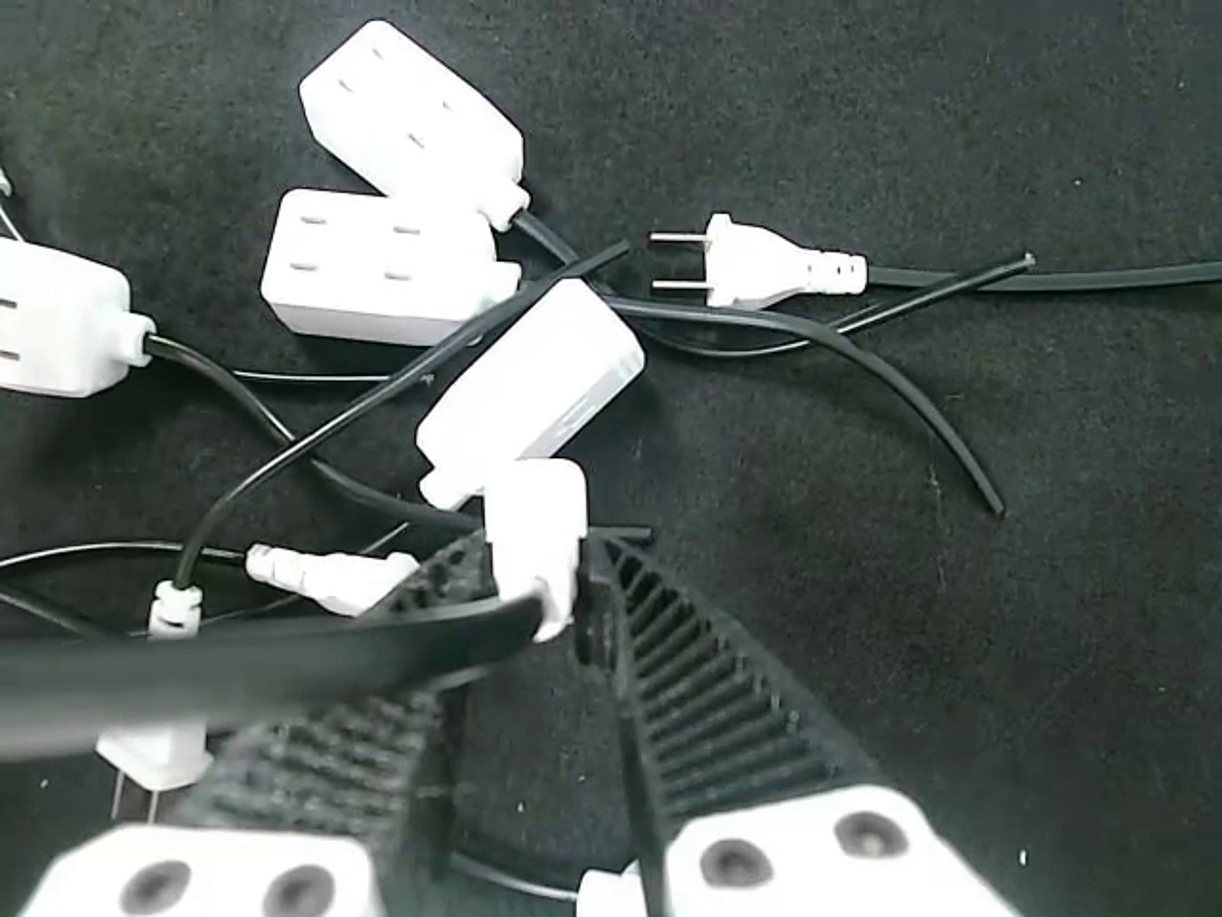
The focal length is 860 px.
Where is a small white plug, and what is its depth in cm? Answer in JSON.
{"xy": [537, 520], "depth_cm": 12.7}
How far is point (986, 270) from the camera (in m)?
0.21
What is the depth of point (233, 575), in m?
0.20
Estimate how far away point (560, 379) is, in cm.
17.8
